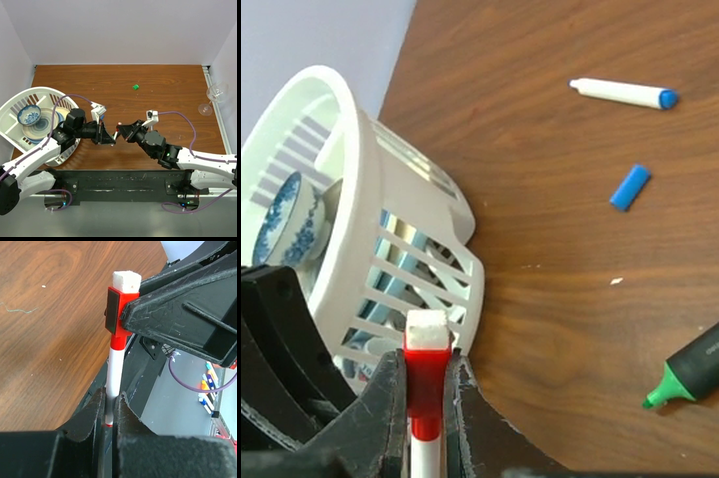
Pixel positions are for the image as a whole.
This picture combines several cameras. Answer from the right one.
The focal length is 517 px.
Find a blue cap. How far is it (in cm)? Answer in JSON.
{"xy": [630, 186], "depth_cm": 34.7}
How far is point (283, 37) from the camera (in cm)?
69.2
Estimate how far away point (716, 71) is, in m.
0.330
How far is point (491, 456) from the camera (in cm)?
7.9
